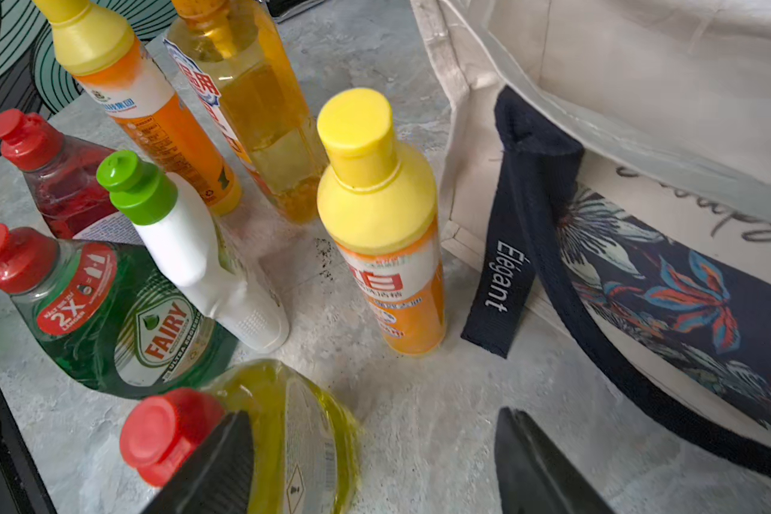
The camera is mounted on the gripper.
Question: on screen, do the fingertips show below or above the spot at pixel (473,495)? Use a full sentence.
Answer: In the frame, the fingertips are above the spot at pixel (473,495).

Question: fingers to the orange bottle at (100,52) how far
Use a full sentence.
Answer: The distance from the fingertips to the orange bottle at (100,52) is 29.4 cm.

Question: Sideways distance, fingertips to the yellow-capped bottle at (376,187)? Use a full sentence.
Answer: The off-center distance of the yellow-capped bottle at (376,187) from the gripper centerline is 0.3 cm to the right.

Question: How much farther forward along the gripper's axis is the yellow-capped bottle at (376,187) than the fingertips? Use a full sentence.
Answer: Looking down the gripper's axis, the fingertips are behind the yellow-capped bottle at (376,187) by 7.9 cm.

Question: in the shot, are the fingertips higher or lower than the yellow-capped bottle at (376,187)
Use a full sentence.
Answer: The fingertips are lower in the shot.

